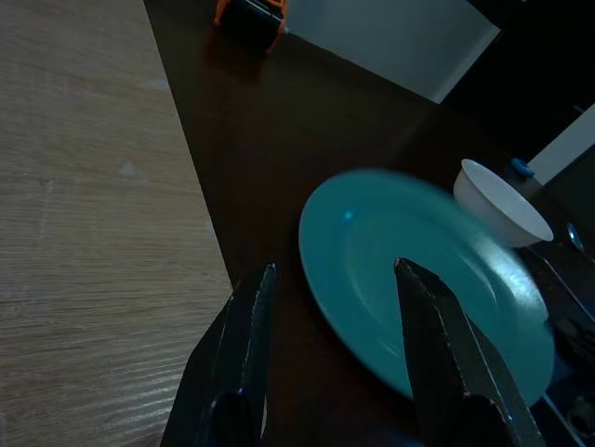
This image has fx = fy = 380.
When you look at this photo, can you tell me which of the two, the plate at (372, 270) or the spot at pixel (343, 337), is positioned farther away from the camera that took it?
the plate at (372, 270)
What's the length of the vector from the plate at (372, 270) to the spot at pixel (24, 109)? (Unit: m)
0.234 m
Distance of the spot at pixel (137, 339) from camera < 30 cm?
yes
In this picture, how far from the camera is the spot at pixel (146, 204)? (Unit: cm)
19.5 cm
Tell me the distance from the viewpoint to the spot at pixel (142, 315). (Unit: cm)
15.2 cm
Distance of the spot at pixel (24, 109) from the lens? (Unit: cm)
19.4 cm
